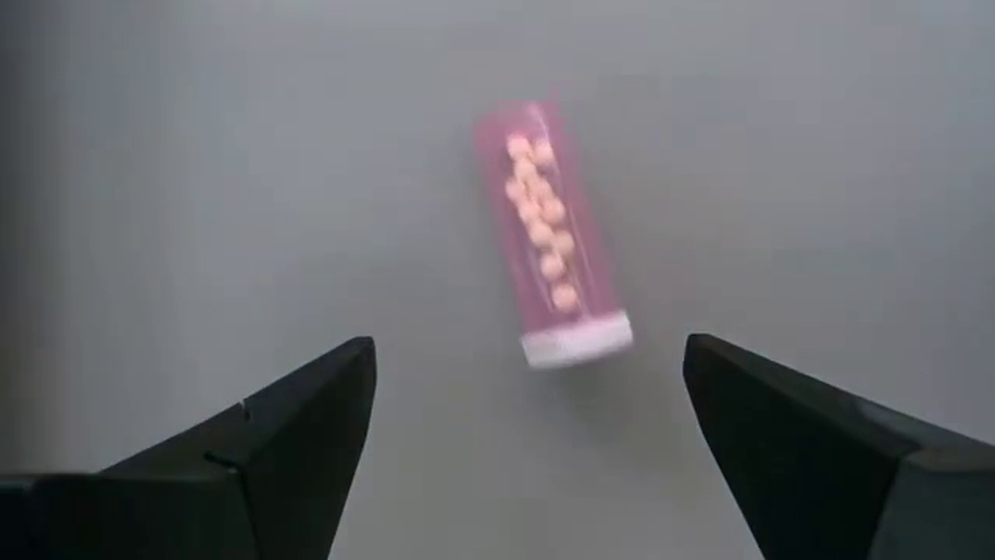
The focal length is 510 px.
How wide is the pink bottle, for grasping purposes (centimeters)?

2.6

what is distance of the pink bottle to the camera
(in centimeters)

11.8

